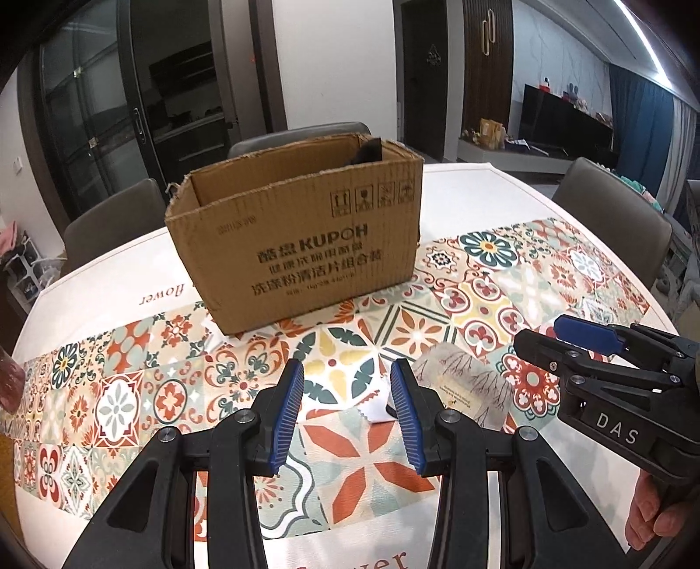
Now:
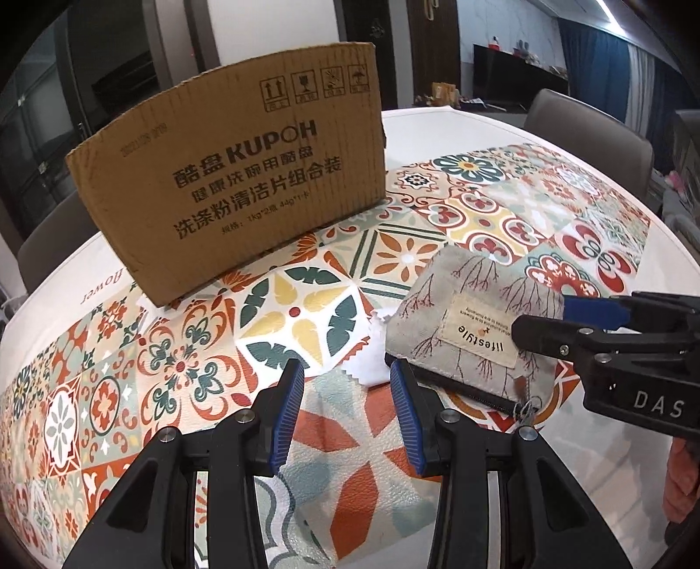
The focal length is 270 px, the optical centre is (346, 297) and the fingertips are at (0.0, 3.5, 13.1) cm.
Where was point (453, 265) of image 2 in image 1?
[442, 356]
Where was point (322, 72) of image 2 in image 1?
[379, 187]
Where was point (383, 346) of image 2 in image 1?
[387, 398]
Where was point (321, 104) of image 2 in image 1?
[374, 212]
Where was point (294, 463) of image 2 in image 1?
[318, 461]
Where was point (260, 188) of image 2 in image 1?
[319, 269]
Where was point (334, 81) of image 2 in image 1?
[387, 194]
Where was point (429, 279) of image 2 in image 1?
[424, 363]
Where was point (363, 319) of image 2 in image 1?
[377, 377]
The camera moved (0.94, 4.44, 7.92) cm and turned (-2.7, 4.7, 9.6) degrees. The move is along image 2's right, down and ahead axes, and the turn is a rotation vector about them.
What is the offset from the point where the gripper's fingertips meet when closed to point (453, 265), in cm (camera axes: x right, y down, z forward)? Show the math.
In image 1: (442, 356)
Lens distortion: too large to triangulate
Depth by eye ≈ 14.1 cm
Right of the camera ≈ 6.0 cm
Down from the camera ≈ -1.8 cm
From the fingertips = (right, down, depth) - fingertips = (6.0, -1.8, 14.1) - (0.0, 3.5, 13.1) = (6.0, -5.3, 1.0) cm
Would closing now pinch that exact spot? no
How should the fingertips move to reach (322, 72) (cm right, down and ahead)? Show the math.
In image 1: (379, 187)
Lens distortion: too large to triangulate
Depth by eye ≈ 13.3 cm
Right of the camera ≈ -1.7 cm
Down from the camera ≈ -15.1 cm
From the fingertips = (right, down, depth) - fingertips = (-1.7, -15.1, 13.3) - (0.0, 3.5, 13.1) = (-1.7, -18.6, 0.2) cm
Would closing now pinch that exact spot? no
